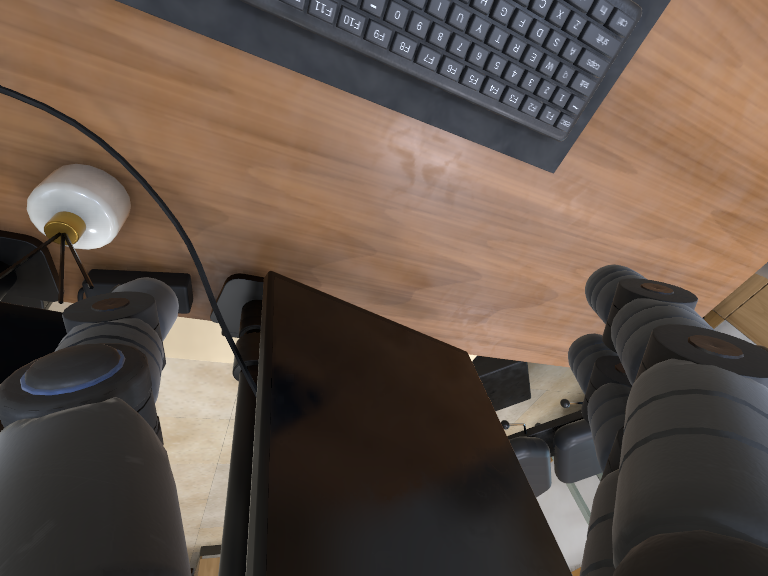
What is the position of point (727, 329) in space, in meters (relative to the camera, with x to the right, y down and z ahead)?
(1.858, 0.225, 2.065)

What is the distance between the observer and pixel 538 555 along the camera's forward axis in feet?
1.171

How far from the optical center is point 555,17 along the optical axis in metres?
0.355

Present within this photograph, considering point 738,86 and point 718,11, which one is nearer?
point 718,11

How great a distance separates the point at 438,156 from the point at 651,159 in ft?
0.984

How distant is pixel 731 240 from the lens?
648 millimetres

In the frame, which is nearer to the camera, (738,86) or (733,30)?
(733,30)

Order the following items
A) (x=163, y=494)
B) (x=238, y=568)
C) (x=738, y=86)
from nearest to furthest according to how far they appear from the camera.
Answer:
1. (x=163, y=494)
2. (x=238, y=568)
3. (x=738, y=86)

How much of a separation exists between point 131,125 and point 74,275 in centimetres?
20.7

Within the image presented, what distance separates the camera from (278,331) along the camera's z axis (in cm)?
35.3

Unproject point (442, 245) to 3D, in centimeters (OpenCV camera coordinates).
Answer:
(8.2, -5.9, 53.2)

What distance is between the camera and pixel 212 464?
2.149 metres

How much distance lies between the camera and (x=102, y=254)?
0.442 m

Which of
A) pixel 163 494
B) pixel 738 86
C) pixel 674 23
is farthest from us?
pixel 738 86

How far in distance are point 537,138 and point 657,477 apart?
472 mm

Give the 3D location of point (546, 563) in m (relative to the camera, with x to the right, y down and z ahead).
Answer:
(0.152, 0.257, 0.356)

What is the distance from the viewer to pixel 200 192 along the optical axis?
419 mm

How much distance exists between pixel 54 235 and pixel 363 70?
318 mm

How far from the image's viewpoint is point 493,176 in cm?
47.8

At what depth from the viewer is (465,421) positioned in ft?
1.444

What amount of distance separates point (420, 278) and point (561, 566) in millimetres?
363

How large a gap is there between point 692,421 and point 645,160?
0.572 m

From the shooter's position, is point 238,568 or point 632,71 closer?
point 238,568
